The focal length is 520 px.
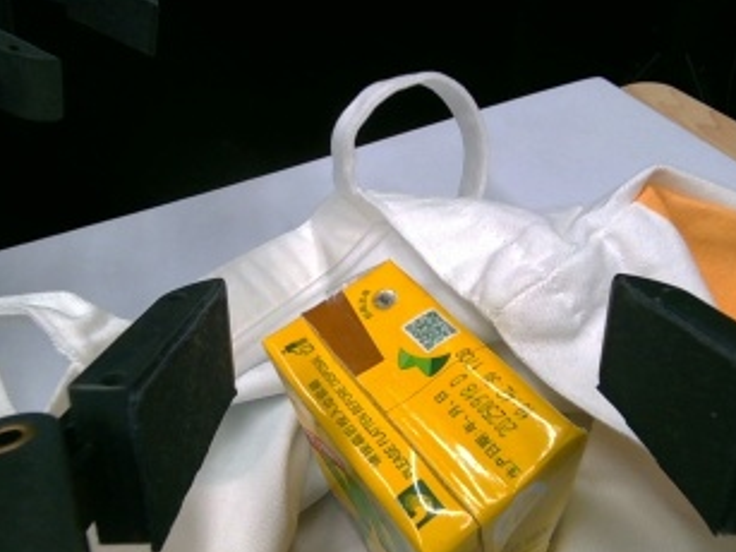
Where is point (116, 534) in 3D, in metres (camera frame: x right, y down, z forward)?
(-0.032, 0.033, 0.066)

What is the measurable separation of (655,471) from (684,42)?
1.344 meters

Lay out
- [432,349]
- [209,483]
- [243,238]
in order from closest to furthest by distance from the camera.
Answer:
[432,349] → [209,483] → [243,238]

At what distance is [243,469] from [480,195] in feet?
0.550

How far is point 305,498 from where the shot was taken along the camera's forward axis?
0.188 m

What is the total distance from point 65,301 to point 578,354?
0.158 meters

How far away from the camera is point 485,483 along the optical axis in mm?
95

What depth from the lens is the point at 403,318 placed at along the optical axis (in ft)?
0.401

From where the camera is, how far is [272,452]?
0.177m

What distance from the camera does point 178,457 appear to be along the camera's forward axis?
73 mm

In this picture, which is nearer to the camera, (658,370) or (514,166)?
(658,370)

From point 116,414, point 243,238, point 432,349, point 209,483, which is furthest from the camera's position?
point 243,238

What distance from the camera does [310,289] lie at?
0.255 m

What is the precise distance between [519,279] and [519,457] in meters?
0.067

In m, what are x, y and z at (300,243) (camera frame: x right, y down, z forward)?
(-0.034, -0.017, 0.265)

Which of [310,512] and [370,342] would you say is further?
[310,512]

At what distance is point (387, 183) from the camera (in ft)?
1.127

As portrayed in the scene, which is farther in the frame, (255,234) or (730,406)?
(255,234)

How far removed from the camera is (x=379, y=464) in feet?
0.325

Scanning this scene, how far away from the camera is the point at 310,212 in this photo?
13.05 inches

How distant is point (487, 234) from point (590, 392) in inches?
2.48

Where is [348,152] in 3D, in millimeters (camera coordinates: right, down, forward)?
(-8, -54, 228)

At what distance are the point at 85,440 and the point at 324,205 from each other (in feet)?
0.713
